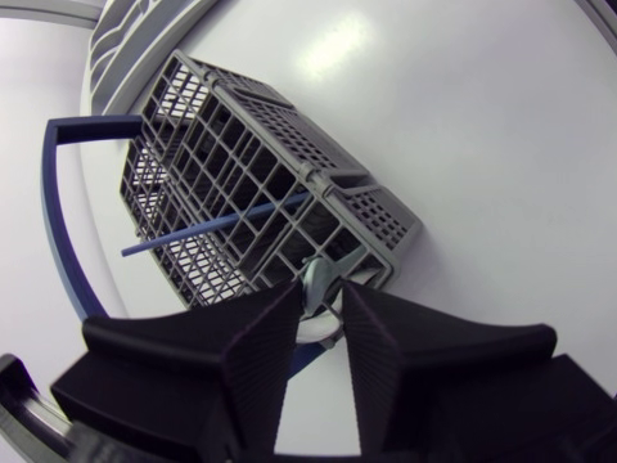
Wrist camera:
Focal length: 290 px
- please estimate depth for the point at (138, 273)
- 48.2 cm
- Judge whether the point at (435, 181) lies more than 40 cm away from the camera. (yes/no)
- No
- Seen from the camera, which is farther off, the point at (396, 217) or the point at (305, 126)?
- The point at (305, 126)
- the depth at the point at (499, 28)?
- 15.9 cm
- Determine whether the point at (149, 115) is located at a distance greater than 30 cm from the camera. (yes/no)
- No
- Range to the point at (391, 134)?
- 22.7 cm
